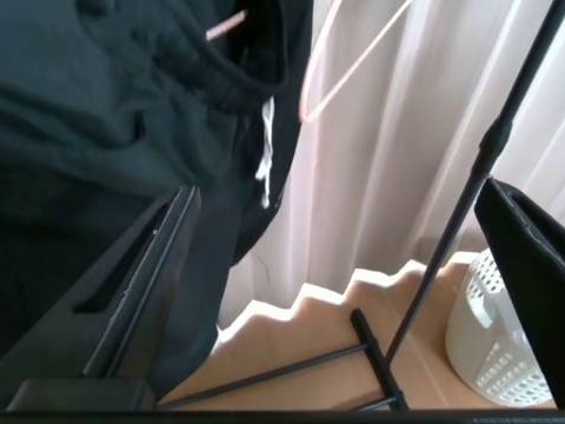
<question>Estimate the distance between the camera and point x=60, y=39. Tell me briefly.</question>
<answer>0.246 m, roughly.</answer>
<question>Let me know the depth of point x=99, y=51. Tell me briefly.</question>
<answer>Roughly 0.264 m.</answer>
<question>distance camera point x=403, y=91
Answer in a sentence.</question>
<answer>I'd say 0.790 m.</answer>
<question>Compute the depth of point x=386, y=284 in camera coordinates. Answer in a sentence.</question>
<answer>It's 1.342 m away.</answer>
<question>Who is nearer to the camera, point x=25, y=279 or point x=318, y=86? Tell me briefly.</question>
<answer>Going with point x=25, y=279.</answer>
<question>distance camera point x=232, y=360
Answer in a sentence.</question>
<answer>It's roughly 1.139 m from the lens.</answer>
